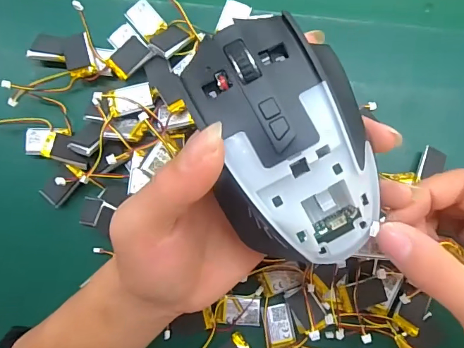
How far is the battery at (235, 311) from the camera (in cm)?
28.7
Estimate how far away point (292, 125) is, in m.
0.16
